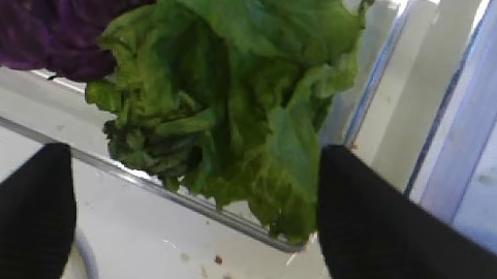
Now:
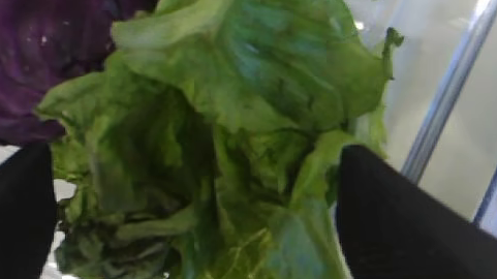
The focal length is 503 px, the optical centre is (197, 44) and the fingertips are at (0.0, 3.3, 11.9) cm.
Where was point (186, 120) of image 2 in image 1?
[209, 50]
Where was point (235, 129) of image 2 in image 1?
[246, 50]
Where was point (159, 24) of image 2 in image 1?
out of view
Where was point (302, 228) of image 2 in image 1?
[292, 130]
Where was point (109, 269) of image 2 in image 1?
[147, 158]
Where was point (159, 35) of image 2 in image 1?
out of view
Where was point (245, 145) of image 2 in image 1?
[252, 78]
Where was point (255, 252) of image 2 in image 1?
[257, 165]
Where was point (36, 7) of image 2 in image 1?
out of view
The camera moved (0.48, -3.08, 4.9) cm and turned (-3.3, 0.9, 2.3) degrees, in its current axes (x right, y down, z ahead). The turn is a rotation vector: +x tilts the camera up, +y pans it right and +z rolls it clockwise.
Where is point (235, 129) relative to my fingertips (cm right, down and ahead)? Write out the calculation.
Same point in image 1: (246, 50)
Lens distortion: small
Corrected for the turn = (246, 50) rotated by (3.3, -0.9, -2.3) degrees = (238, 19)
Shift in y = 19 - 129 = -110 px
Pixels from centre = 19 - 44 = -25 px
Depth = (focal length × move down - pixels from centre × move ahead) / shift = (503 × (-3.08) - (-25) × 4.9) / (-110) = (-1549.24 - (-122.5)) / (-110) = -1426.74 / (-110) = 13.0 cm
Right of the camera = (x - centre x) × depth / focal length = (235 - 197) × 13.0 / 503 = 1.0 cm
Down from the camera = (y - centre y) × depth / focal length = (129 - 44) × 13.0 / 503 = 2.2 cm
From the fingertips = (right, down, depth) - fingertips = (1.0, 2.2, 13.0) - (0.0, 3.3, 11.9) = (1.0, -1.1, 1.1) cm
If I closed now, would that point be between the fingertips? maybe
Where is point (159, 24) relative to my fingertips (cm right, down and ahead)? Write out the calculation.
Same point in image 1: out of view, so can't triangulate
Depth ≈ 12.7 cm
Right of the camera = (x - centre x) × depth / focal length = (159 - 197) × 12.7 / 503 = -1.0 cm
Down from the camera = (y - centre y) × depth / focal length = (24 - 44) × 12.7 / 503 = -0.5 cm
From the fingertips = (right, down, depth) - fingertips = (-1.0, -0.5, 12.7) - (0.0, 3.3, 11.9) = (-1.0, -3.8, 0.8) cm
If I closed now, would that point be between the fingertips? no
